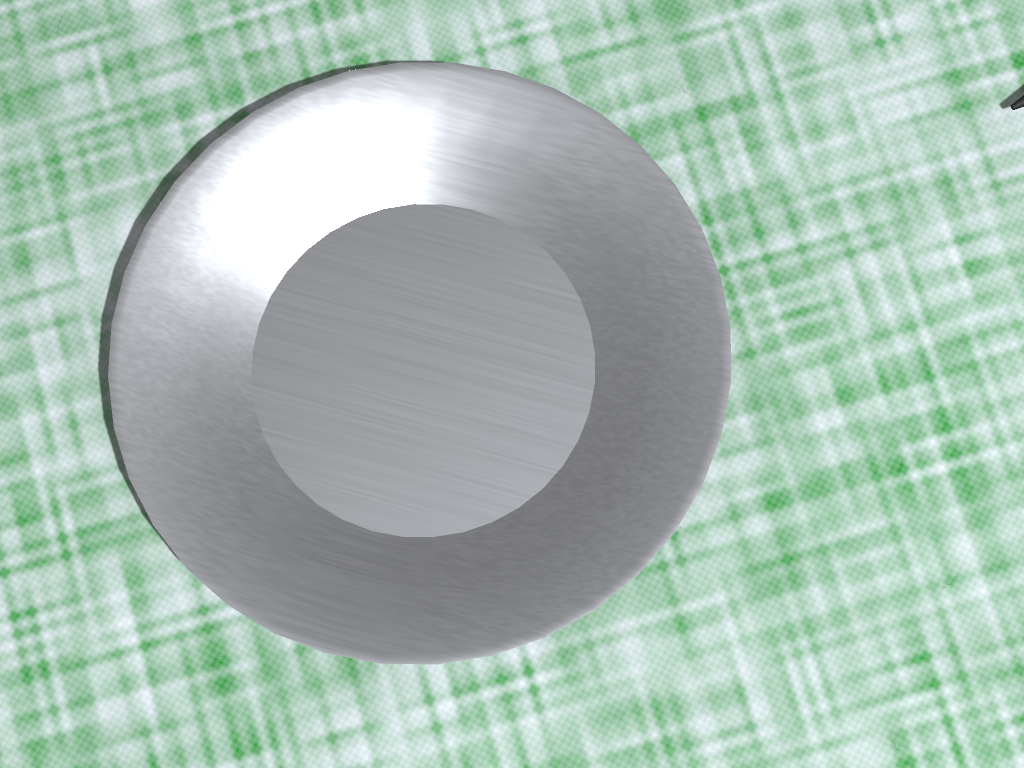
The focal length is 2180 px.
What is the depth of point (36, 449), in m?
0.643
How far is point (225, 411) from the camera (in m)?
0.636
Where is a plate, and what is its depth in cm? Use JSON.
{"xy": [419, 363], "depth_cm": 64.1}
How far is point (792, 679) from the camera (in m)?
0.618
